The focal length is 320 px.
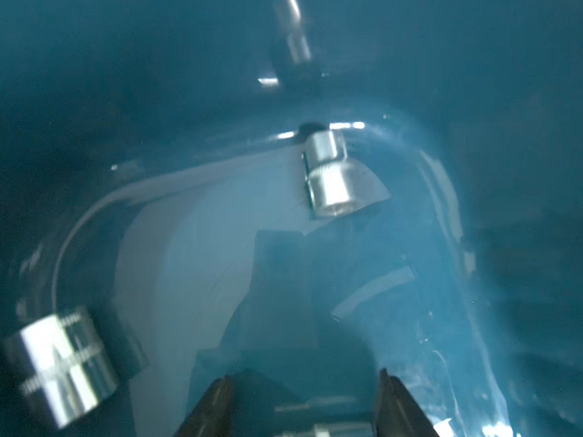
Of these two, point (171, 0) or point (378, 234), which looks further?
point (378, 234)

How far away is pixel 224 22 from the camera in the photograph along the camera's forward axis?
66 millimetres

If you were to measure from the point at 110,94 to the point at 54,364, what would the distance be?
0.07m

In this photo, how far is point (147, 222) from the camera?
10.4cm

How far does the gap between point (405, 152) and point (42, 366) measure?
0.12 meters

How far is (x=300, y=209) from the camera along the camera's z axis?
10.7cm

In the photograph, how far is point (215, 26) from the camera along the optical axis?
66 mm

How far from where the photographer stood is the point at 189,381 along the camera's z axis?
0.10 m

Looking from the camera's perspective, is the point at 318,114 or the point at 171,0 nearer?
the point at 171,0

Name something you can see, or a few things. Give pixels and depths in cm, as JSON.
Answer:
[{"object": "fat socket", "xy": [62, 367], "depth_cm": 8.5}, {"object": "thin socket", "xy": [328, 173], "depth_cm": 10.1}]

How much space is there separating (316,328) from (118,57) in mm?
85

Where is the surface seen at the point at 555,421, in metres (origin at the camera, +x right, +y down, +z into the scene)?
(0.078, 0.056, 0.090)

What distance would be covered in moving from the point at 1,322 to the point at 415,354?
0.12m

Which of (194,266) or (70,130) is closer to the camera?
(70,130)

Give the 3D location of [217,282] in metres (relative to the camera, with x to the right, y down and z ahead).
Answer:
(-0.023, 0.019, 0.103)

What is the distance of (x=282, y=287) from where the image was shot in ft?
0.34

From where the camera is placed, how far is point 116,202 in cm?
10.4

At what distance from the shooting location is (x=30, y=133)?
76 millimetres
